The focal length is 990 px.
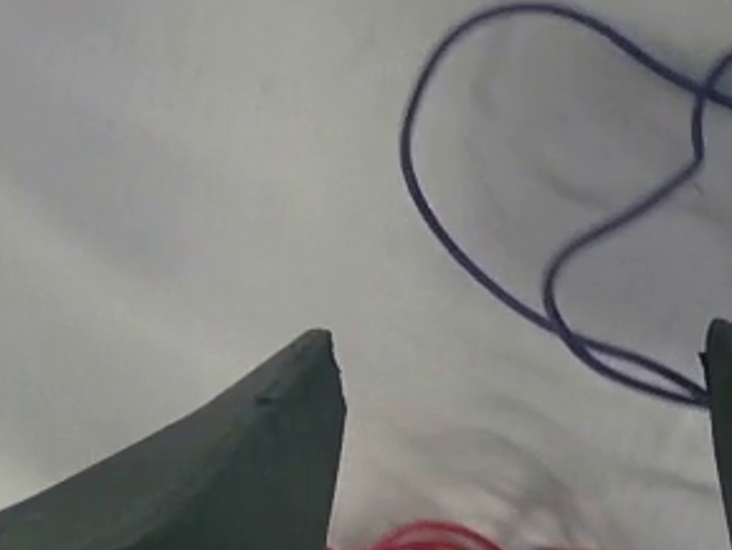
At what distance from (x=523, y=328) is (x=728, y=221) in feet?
0.144

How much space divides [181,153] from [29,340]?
2.67 inches

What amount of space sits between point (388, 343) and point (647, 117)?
0.228 feet

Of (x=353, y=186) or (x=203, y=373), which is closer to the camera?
(x=353, y=186)

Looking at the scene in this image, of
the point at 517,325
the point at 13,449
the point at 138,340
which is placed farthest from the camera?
the point at 13,449

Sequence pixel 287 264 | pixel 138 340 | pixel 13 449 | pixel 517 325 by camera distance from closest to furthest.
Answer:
1. pixel 517 325
2. pixel 287 264
3. pixel 138 340
4. pixel 13 449

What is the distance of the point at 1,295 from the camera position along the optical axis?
0.250 m

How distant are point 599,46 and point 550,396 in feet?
0.215

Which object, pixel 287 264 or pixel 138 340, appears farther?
pixel 138 340

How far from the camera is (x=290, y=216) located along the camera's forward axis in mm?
203

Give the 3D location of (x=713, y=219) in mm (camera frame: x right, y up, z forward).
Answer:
(59, 9, 161)

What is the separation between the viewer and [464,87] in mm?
177

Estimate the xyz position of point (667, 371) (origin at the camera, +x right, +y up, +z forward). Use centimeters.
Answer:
(5.4, -1.7, 17.2)

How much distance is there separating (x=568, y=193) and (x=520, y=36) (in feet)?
0.095

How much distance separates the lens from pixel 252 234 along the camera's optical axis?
209 mm

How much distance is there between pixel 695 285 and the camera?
0.542 ft

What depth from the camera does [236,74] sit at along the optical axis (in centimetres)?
20.1

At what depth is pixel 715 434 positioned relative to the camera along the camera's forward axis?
0.449ft

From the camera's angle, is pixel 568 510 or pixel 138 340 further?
pixel 138 340

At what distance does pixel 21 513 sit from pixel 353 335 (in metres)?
0.116

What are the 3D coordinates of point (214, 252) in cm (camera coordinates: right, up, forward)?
(-3.1, 0.5, 21.5)

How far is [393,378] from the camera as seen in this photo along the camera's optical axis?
0.201m

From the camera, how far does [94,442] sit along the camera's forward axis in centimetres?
24.8
